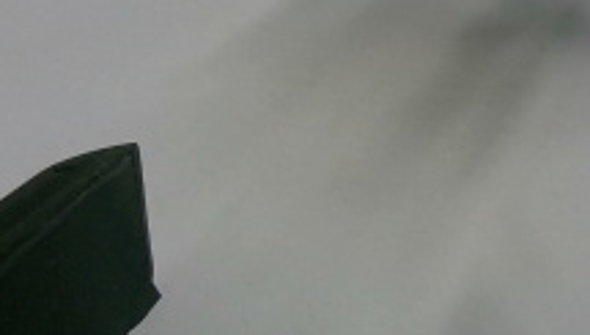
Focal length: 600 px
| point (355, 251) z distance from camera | 20 cm |
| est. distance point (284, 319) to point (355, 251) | 3 cm |
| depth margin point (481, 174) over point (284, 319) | 4 cm |
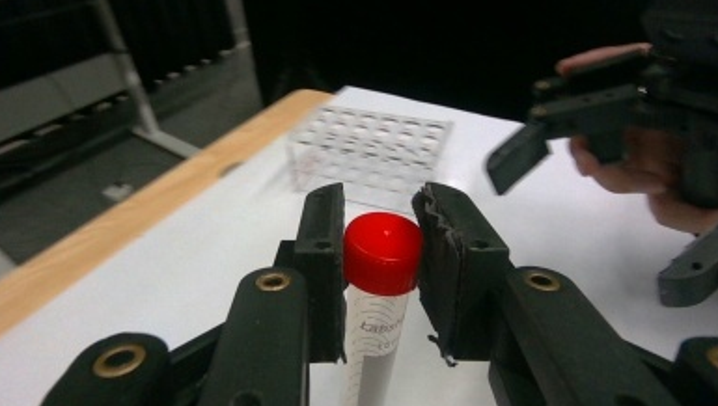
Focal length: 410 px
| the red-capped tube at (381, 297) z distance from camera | 9 cm |
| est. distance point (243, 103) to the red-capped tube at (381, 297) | 208 cm |
